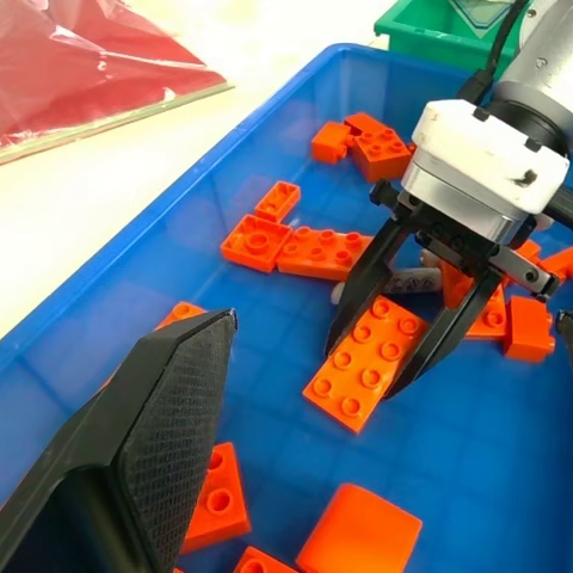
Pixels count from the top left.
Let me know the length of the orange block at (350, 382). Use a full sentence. At full length, the orange block at (350, 382) measures close to 6.0 cm.
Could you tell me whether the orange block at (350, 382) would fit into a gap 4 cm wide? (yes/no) yes
